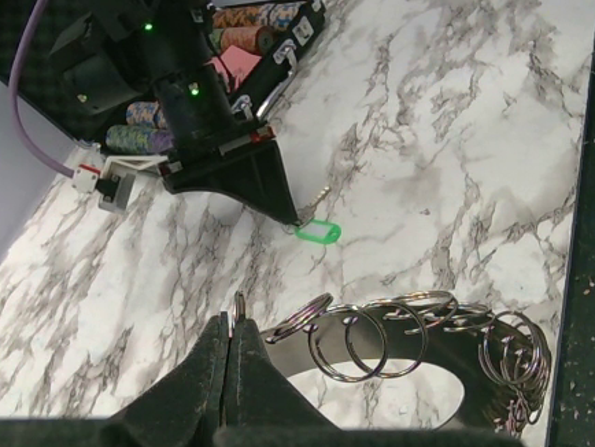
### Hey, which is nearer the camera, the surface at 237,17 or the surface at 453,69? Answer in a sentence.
The surface at 453,69 is nearer the lens.

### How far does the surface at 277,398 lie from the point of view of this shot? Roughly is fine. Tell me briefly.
Maybe 9cm.

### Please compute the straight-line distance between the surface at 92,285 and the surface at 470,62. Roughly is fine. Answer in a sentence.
My estimate is 47cm.

